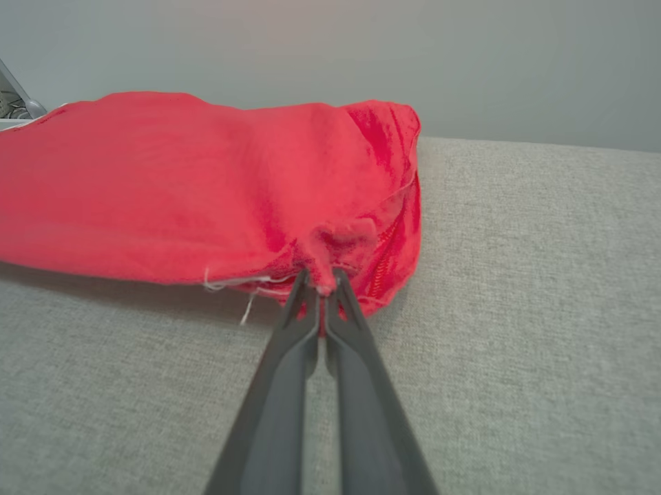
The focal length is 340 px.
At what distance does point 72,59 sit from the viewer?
51.3 cm

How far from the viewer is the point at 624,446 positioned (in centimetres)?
11.9

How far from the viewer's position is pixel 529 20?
1.058 ft

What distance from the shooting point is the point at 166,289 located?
16.2 centimetres

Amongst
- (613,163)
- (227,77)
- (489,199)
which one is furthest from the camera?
(227,77)

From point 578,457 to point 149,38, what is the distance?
598 millimetres

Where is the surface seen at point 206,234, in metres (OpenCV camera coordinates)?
(-0.061, -0.006, 0.162)

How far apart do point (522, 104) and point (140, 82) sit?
54.2 cm

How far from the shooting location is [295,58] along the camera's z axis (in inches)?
16.34

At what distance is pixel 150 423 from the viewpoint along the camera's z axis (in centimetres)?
12.5

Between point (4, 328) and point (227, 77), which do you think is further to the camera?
point (227, 77)

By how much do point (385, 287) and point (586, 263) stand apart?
104 mm

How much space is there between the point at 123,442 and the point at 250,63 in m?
0.45

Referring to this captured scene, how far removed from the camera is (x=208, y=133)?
23.1 centimetres

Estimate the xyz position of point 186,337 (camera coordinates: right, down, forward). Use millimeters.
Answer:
(-64, 40, 146)

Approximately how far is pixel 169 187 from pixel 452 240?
0.525ft

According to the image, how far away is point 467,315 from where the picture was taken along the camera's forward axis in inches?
5.97

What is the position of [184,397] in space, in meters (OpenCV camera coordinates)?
(-0.058, 0.060, 0.131)

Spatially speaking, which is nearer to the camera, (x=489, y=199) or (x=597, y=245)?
(x=597, y=245)

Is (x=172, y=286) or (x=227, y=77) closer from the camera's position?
(x=172, y=286)

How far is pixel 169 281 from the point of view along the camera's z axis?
0.15 metres

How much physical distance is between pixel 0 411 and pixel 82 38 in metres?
0.58

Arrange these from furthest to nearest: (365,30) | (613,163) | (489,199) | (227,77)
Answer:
(227,77)
(365,30)
(613,163)
(489,199)
